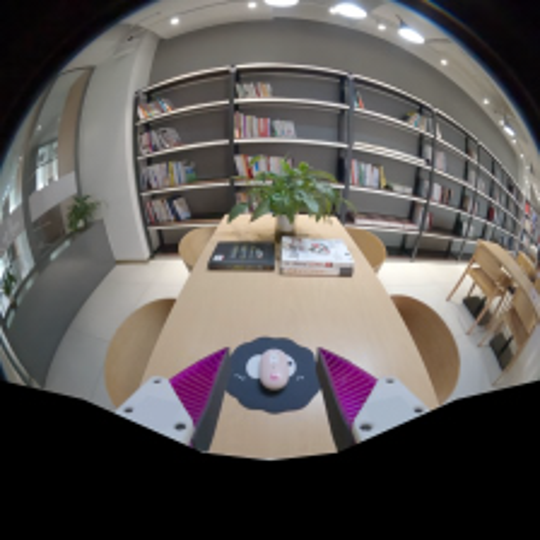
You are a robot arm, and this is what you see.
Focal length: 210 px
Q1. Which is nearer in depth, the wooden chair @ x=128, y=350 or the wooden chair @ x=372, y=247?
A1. The wooden chair @ x=128, y=350.

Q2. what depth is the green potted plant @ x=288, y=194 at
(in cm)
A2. About 78.8 cm.

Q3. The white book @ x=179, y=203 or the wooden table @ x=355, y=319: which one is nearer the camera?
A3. The wooden table.

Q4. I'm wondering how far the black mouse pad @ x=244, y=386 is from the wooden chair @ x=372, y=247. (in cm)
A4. About 100.1 cm.

